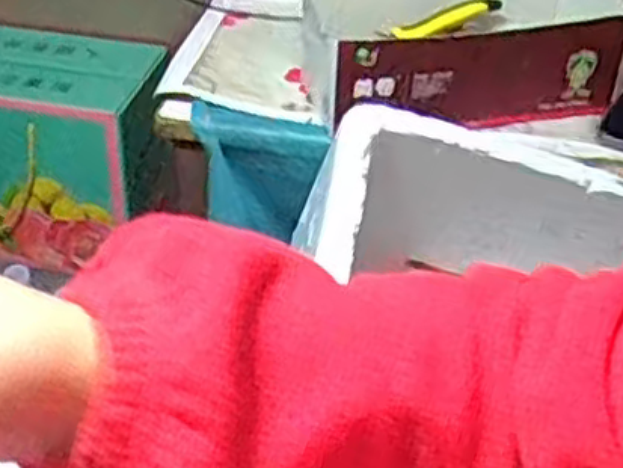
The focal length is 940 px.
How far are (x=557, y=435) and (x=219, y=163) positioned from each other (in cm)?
55.0

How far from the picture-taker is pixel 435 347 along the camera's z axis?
367 millimetres

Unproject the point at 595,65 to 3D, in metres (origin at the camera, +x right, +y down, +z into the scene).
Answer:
(0.236, -0.141, 0.801)

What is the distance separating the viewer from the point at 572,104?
2.717ft

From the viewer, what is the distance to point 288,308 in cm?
32.8

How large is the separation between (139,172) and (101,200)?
0.061 metres

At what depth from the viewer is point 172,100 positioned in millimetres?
831

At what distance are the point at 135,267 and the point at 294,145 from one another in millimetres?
517

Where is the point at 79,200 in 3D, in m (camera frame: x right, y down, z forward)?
(-0.261, -0.038, 1.040)

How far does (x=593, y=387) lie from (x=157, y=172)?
28.50 inches

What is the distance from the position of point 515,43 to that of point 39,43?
55.2 cm

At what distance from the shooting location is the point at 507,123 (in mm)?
834

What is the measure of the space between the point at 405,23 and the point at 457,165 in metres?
0.204

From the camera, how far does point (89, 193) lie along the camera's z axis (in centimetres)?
102.5

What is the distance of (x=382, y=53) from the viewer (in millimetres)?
753

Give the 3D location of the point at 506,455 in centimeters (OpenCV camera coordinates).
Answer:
(6.9, 7.8, 34.6)

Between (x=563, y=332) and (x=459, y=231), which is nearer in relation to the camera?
(x=563, y=332)

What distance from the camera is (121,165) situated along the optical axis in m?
0.989

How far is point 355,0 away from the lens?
849mm

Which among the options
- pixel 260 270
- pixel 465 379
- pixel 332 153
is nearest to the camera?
pixel 260 270

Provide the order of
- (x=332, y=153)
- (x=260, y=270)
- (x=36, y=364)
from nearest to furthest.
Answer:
(x=36, y=364), (x=260, y=270), (x=332, y=153)

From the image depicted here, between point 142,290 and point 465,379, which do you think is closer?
point 142,290

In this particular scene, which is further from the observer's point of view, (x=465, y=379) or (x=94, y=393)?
(x=465, y=379)
